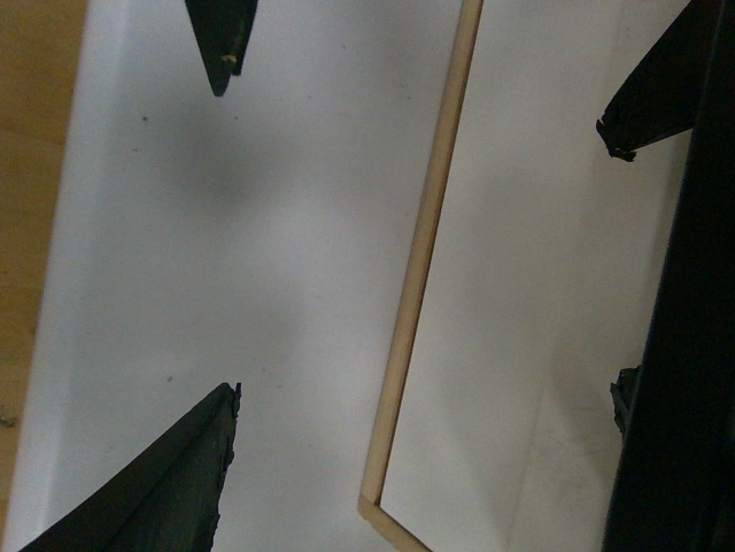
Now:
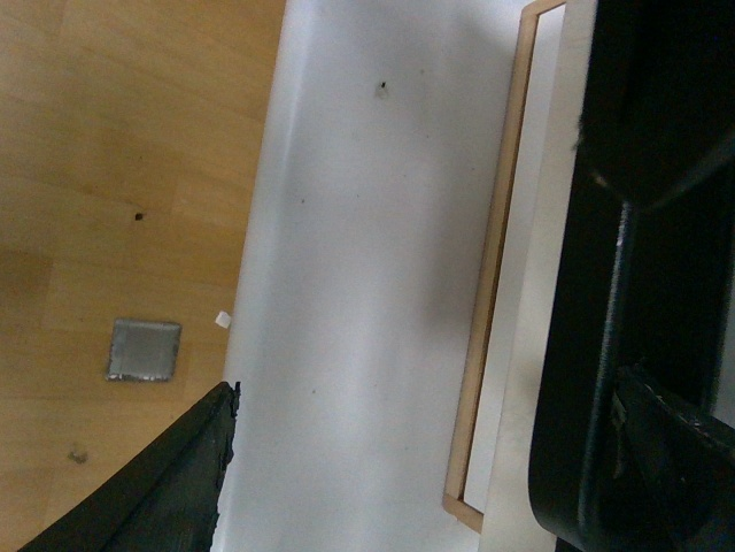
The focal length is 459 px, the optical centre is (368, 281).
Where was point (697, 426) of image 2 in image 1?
on the gripper
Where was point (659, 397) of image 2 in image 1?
on the gripper
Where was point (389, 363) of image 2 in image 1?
[290, 343]
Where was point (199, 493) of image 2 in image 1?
on the gripper
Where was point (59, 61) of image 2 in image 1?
out of view
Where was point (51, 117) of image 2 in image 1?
out of view
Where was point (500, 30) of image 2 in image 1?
out of view
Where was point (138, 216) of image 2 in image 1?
hidden
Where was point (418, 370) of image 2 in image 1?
[330, 352]
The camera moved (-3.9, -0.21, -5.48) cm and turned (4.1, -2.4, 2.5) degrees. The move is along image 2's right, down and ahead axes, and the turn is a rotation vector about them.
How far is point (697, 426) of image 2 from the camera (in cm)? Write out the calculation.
Match in image 1: it moves with the camera, so can't triangulate
Depth ≈ 7.7 cm
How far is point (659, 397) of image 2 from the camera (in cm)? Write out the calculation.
Match in image 1: it moves with the camera, so can't triangulate
Depth ≈ 8.5 cm
